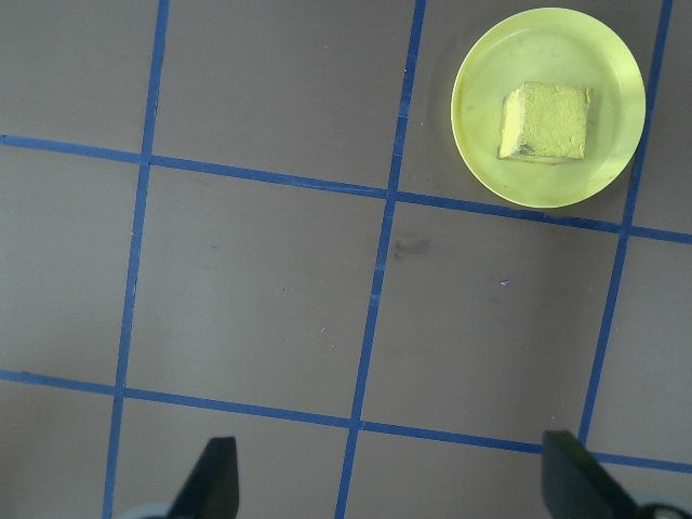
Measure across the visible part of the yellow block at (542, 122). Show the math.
Actual span ≈ 7.7 cm
Opposite edges: (502, 118), (586, 127)
Span in pixels = √((586 - 502)² + (127 - 118)²) = 84 px
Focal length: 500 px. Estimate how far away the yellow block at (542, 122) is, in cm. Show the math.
Depth = focal length · actual span / span in pixels = 500 · 7.7 / 84 = 45.8 cm
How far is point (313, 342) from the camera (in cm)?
50.7
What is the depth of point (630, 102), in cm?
47.6
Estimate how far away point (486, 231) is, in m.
0.497
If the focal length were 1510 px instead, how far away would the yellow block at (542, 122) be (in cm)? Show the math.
Depth = focal length · actual span / span in pixels = 1510 · 7.7 / 84 = 138.4 cm
